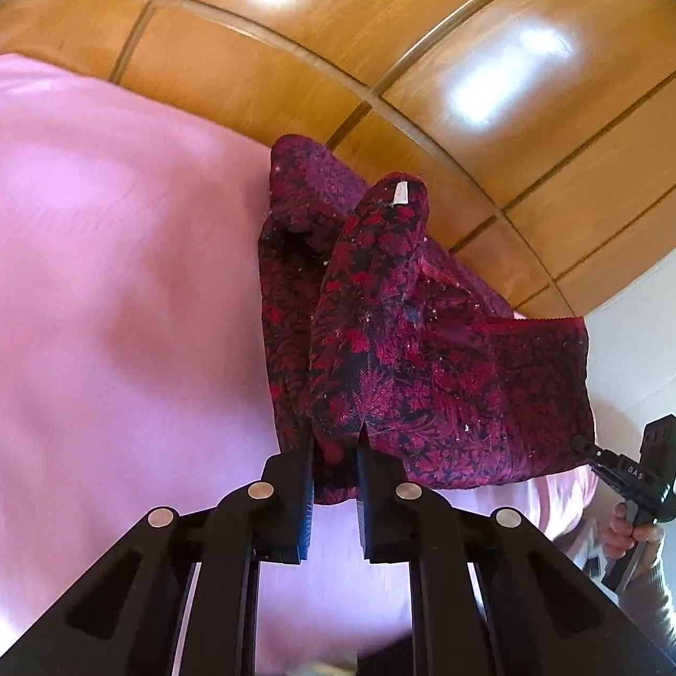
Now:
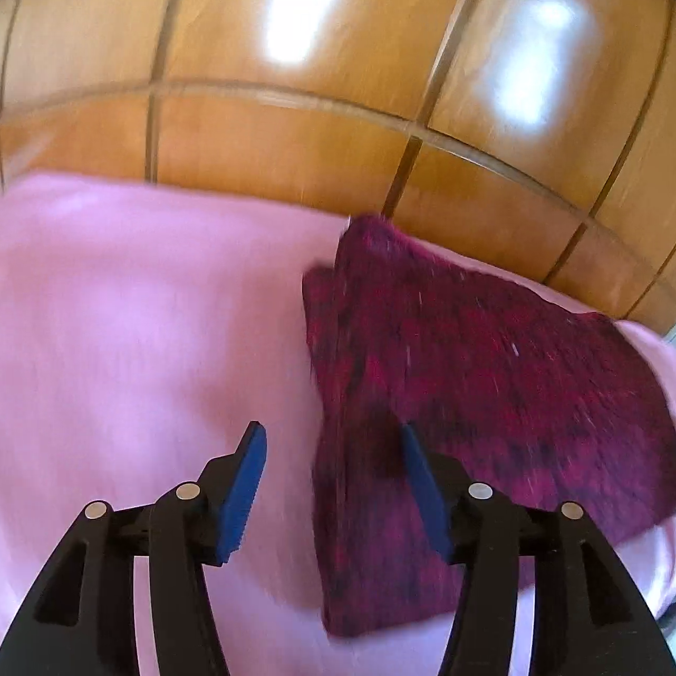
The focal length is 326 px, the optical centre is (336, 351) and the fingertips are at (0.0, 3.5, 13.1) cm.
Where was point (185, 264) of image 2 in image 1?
[143, 153]
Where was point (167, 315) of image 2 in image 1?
[125, 193]
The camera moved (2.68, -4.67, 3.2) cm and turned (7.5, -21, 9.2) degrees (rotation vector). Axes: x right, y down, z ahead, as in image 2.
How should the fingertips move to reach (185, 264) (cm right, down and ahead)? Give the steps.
Match in image 1: (143, 153)
Lens distortion: too large to triangulate
Depth by eye ≈ 26.9 cm
Right of the camera ≈ -13.8 cm
Down from the camera ≈ -7.9 cm
Offset = (right, down, depth) - fingertips = (-13.8, -7.9, 26.9) - (0.0, 3.5, 13.1) = (-13.8, -11.4, 13.8) cm
Is that point where the fingertips would close? no
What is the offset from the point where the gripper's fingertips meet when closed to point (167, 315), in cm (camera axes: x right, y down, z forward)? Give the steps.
Match in image 1: (125, 193)
Lens distortion: too large to triangulate
Depth by eye ≈ 22.2 cm
Right of the camera ≈ -12.7 cm
Down from the camera ≈ -2.7 cm
Offset = (right, down, depth) - fingertips = (-12.7, -2.7, 22.2) - (0.0, 3.5, 13.1) = (-12.7, -6.2, 9.1) cm
Is that point where the fingertips would close? no
